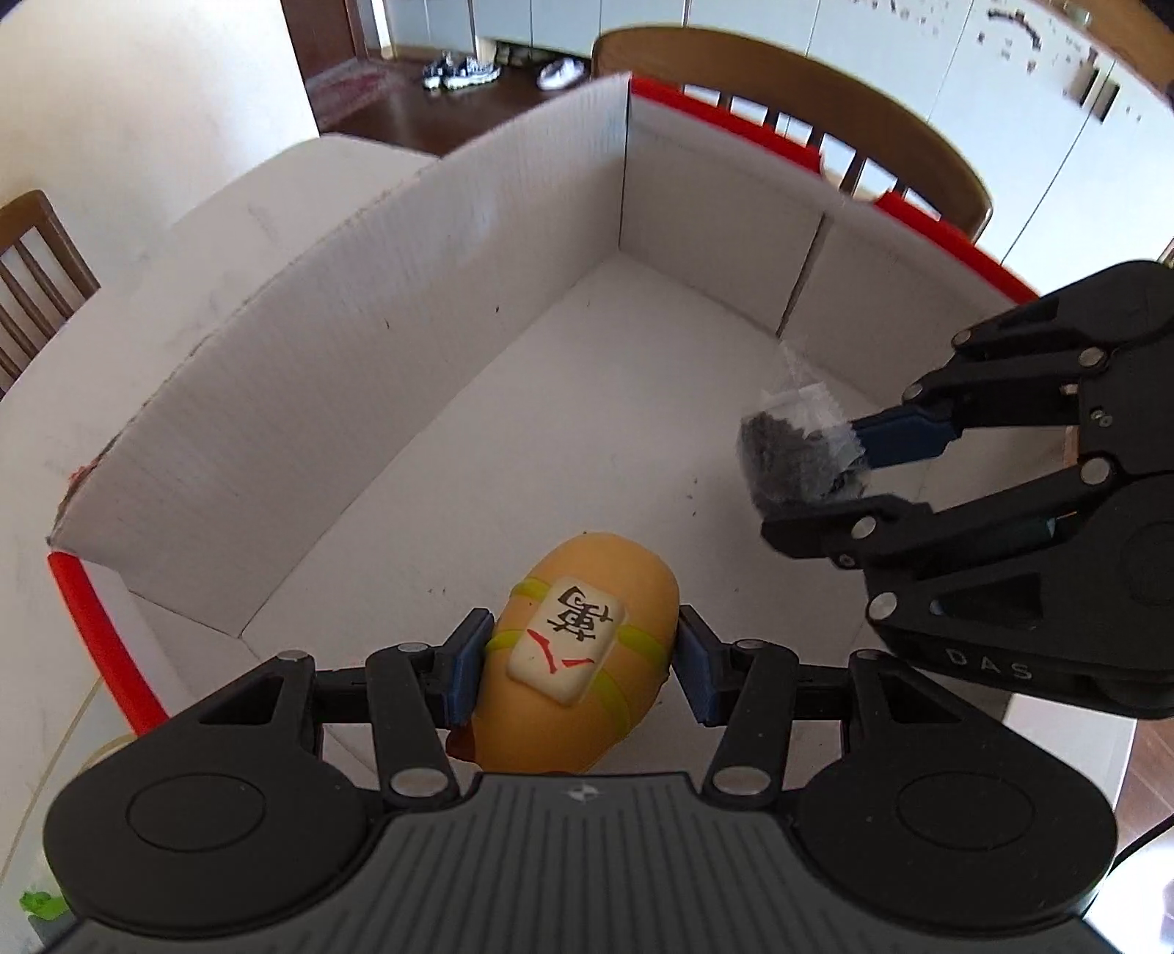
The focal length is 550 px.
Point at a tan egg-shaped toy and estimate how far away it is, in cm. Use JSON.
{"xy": [580, 647], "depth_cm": 11.8}
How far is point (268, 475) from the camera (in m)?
0.168
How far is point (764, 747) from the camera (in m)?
0.067
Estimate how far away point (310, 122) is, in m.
0.880
